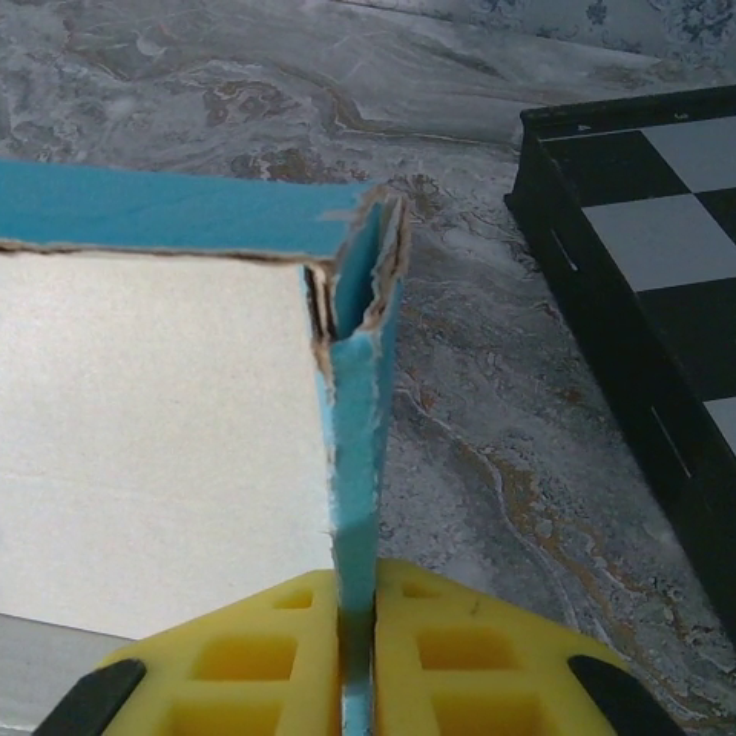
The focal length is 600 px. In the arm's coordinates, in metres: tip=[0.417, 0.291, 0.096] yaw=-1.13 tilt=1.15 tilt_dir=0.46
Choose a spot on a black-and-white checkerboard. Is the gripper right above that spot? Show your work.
Black-and-white checkerboard: pixel (713, 213)
Going straight down, the gripper lands at: (356, 595)
Error right in the picture ≈ 0.118 m
Error up in the picture ≈ 0.131 m
Picture right, in the arm's axes = (cos(yaw), sin(yaw)) = (cos(-1.13), sin(-1.13)) = (0.427, -0.904)
Picture up, in the arm's axes = (-sin(yaw), cos(yaw)) = (0.904, 0.427)
Move = error right × picture right + error up × picture up = 0.118 × (0.427, -0.904) + 0.131 × (0.904, 0.427) = (0.169, -0.051) m
Target = tip + move = (0.417, 0.291) + (0.169, -0.051) = (0.586, 0.240) m
Length of the move = √(0.169² + (-0.051)²) = 0.177 m
Lined up (within 0.02 m)? 0.177 ≥ 0.02, so no
